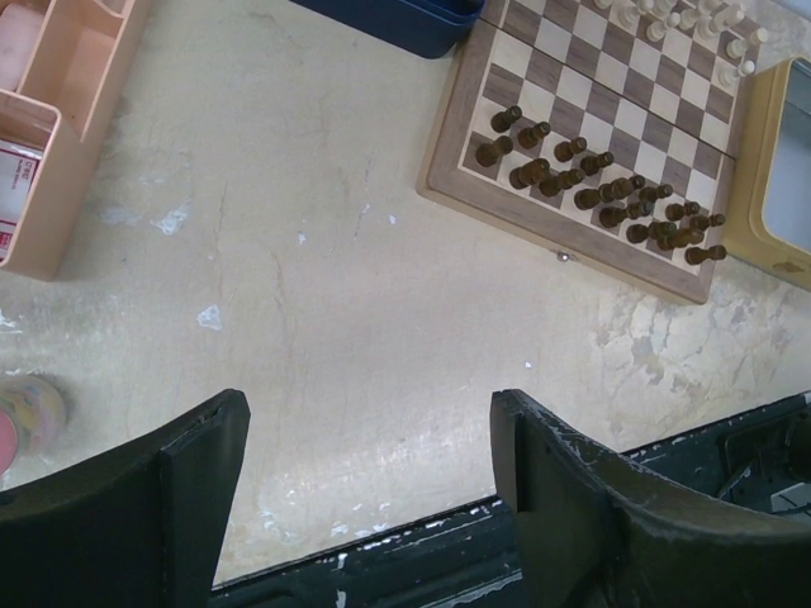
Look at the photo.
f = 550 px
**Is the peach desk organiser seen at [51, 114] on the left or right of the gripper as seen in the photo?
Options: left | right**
left

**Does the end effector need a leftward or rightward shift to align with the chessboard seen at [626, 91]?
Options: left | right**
right

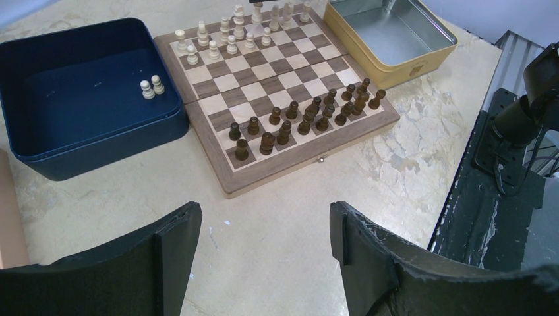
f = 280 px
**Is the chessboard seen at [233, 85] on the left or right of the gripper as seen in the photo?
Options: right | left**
left

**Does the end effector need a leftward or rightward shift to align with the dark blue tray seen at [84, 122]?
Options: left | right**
left

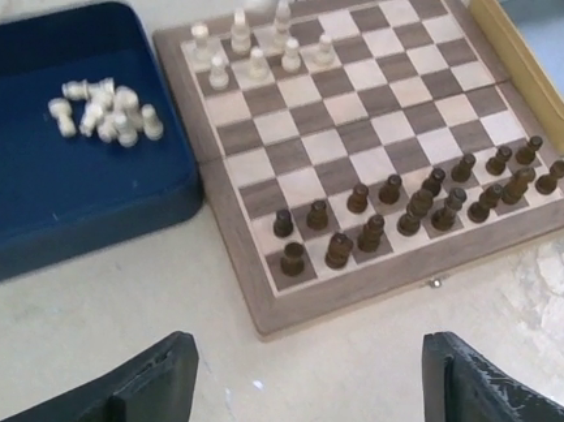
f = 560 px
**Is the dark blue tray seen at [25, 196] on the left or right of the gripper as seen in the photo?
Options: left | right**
left

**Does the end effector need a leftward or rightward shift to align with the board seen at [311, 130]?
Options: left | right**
left

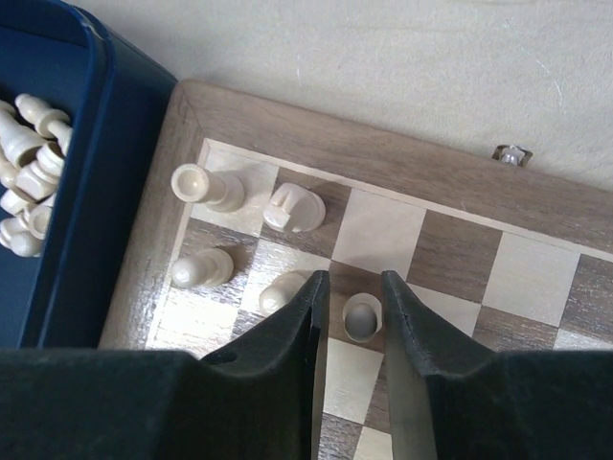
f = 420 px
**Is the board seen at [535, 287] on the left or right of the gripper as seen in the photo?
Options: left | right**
right

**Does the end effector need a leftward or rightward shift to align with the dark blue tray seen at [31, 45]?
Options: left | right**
left

